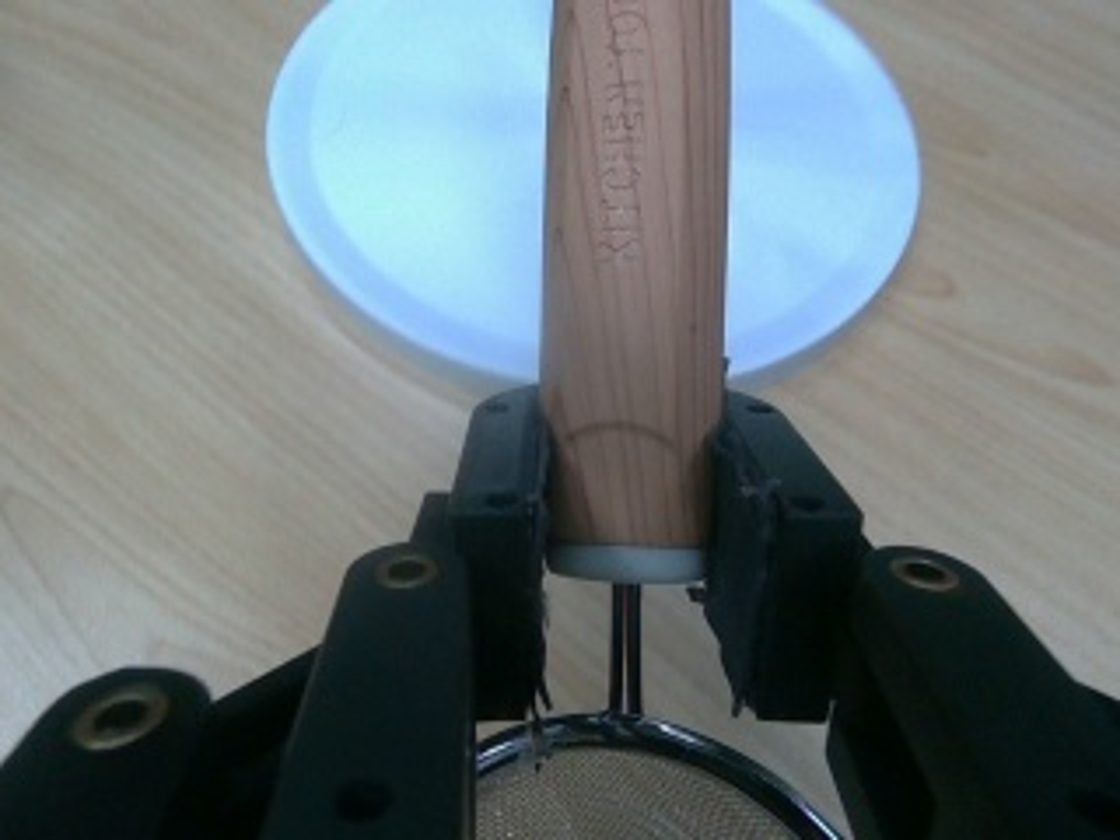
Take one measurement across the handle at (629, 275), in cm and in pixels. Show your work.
Actual span ~ 2.3 cm
Edges: (545, 274), (723, 277)
Span in the image = sqrt((723 - 545)**2 + (277 - 274)**2) = 178 px
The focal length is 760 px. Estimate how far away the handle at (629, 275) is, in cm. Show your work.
Depth = focal length * actual span / span in the image = 760 * 2.3 / 178 = 9.8 cm
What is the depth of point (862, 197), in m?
0.235
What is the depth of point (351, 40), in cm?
26.0
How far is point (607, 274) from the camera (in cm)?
9.4
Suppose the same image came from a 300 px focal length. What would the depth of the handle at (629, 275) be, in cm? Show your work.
Depth = focal length * actual span / span in the image = 300 * 2.3 / 178 = 3.9 cm
